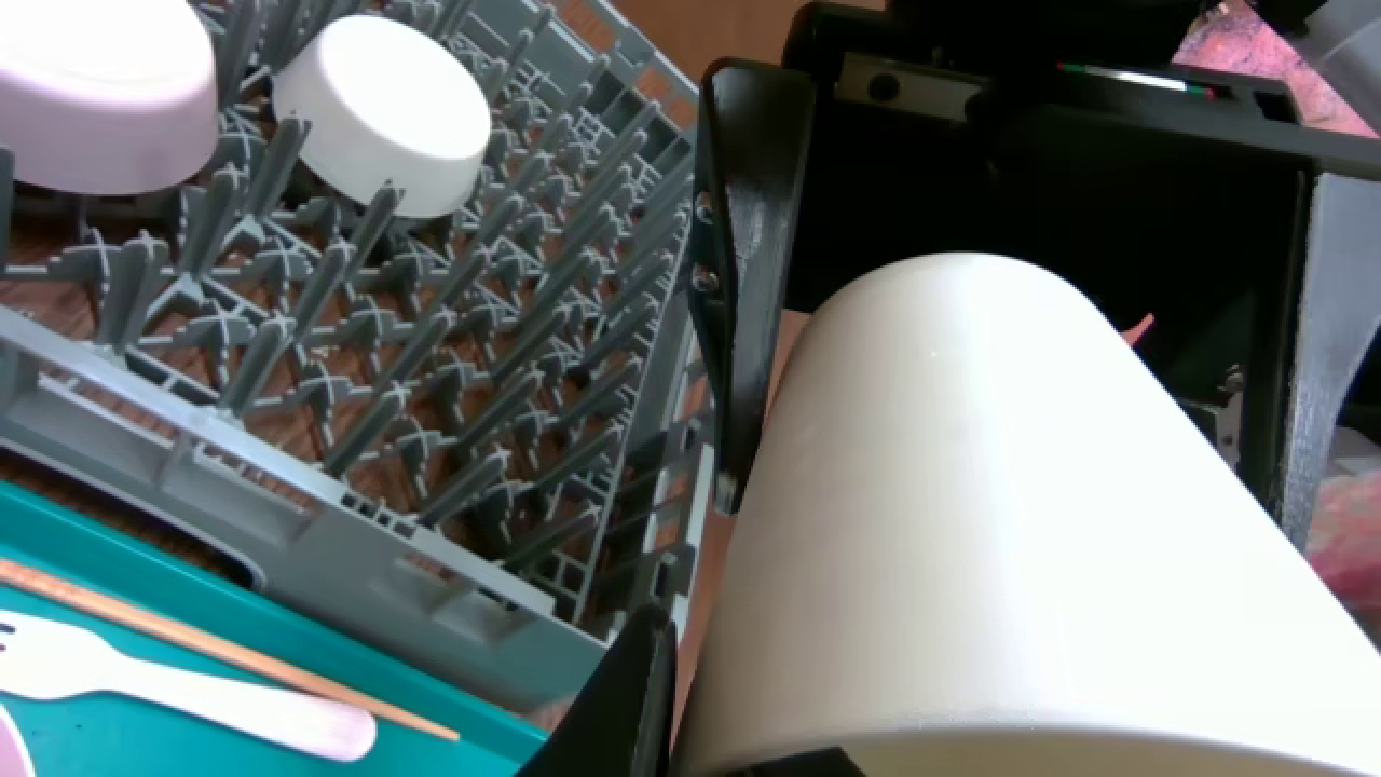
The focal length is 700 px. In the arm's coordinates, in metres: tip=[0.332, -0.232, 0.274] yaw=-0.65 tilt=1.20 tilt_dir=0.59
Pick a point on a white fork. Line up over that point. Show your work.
White fork: at (59, 661)
Where the gripper would land: (684, 639)
Offset right in the image ~ -0.068 m
Offset up in the image ~ 0.039 m, ignoring height (the point only appears below the landing spot because of the viewpoint)
Image right, in the arm's axes = (cos(yaw), sin(yaw)) = (cos(-0.65), sin(-0.65)) = (0.796, -0.605)
Image up, in the arm's axes = (-sin(yaw), cos(yaw)) = (0.605, 0.796)
Move = offset right * image right + offset up * image up = -0.068 * (0.796, -0.605) + 0.039 * (0.605, 0.796) = (-0.031, 0.072) m
New position = tip + move = (0.332, -0.232) + (-0.031, 0.072) = (0.301, -0.160) m
Length of the move = sqrt((-0.031)**2 + 0.072**2) = 0.078 m
Lined up before the move (within 0.02 m)? 0.078 >= 0.02, so no
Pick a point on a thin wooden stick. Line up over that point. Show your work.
Thin wooden stick: at (175, 633)
Where the gripper would land: (684, 639)
Offset right in the image ~ -0.038 m
Offset up in the image ~ 0.054 m
Image right, in the arm's axes = (cos(yaw), sin(yaw)) = (cos(-0.65), sin(-0.65)) = (0.796, -0.605)
Image up, in the arm's axes = (-sin(yaw), cos(yaw)) = (0.605, 0.796)
Move = offset right * image right + offset up * image up = -0.038 * (0.796, -0.605) + 0.054 * (0.605, 0.796) = (0.002, 0.066) m
New position = tip + move = (0.332, -0.232) + (0.002, 0.066) = (0.334, -0.166) m
Length of the move = sqrt(0.002**2 + 0.066**2) = 0.066 m
Lined up before the move (within 0.02 m)? 0.066 >= 0.02, so no
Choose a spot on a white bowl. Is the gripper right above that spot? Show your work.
White bowl: at (385, 96)
Where the gripper would land: (684, 639)
Offset right in the image ~ -0.052 m
Offset up in the image ~ 0.317 m
Image right, in the arm's axes = (cos(yaw), sin(yaw)) = (cos(-0.65), sin(-0.65)) = (0.796, -0.605)
Image up, in the arm's axes = (-sin(yaw), cos(yaw)) = (0.605, 0.796)
Move = offset right * image right + offset up * image up = -0.052 * (0.796, -0.605) + 0.317 * (0.605, 0.796) = (0.150, 0.284) m
New position = tip + move = (0.332, -0.232) + (0.150, 0.284) = (0.482, 0.052) m
Length of the move = sqrt(0.150**2 + 0.284**2) = 0.321 m
Lined up (within 0.02 m)? 0.321 >= 0.02, so no
